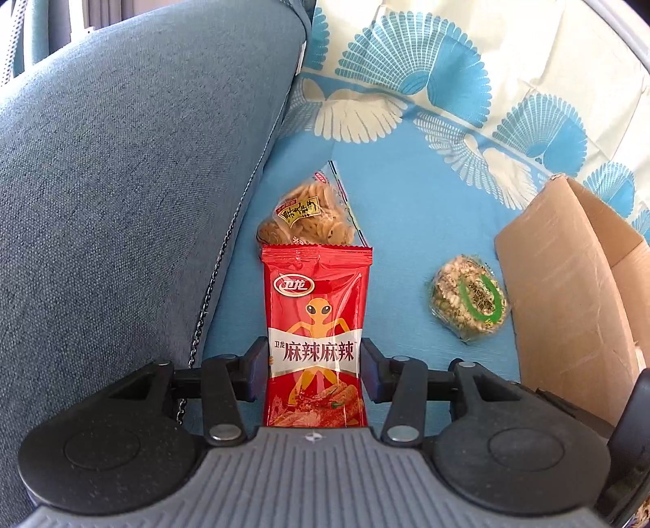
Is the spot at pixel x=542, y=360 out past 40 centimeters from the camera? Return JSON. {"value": false}
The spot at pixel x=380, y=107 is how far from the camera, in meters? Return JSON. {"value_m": 0.40}
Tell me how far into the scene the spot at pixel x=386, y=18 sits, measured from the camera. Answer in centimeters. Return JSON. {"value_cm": 31}
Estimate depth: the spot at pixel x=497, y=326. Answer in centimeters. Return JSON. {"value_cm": 24}
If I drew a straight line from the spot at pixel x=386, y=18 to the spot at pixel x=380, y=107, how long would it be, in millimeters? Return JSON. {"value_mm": 147}
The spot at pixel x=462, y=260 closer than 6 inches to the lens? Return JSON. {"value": false}
